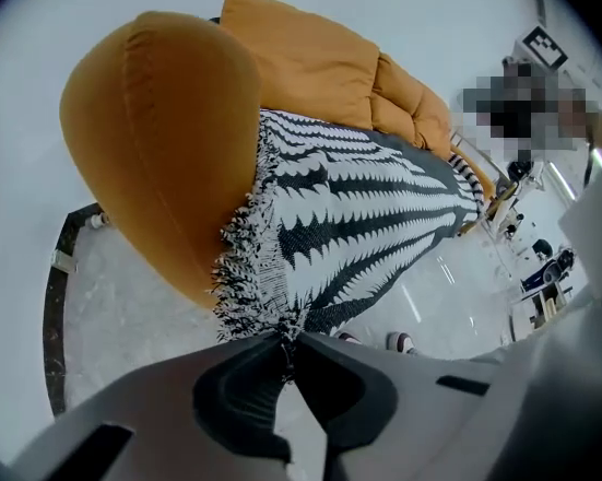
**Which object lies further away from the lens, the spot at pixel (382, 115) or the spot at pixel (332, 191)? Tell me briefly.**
The spot at pixel (382, 115) lies farther out.

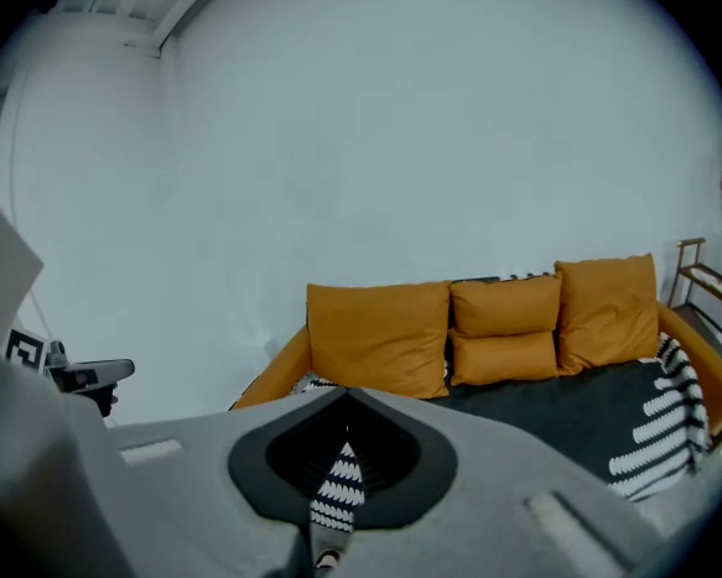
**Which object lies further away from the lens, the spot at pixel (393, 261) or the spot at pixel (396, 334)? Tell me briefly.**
The spot at pixel (393, 261) lies farther out.

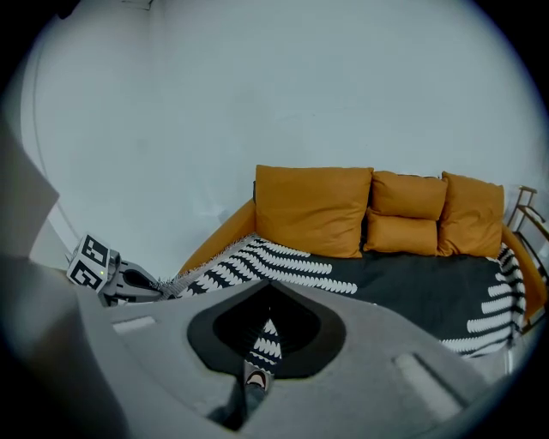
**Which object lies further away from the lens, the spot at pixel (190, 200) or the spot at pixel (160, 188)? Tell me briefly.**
The spot at pixel (190, 200) lies farther out.

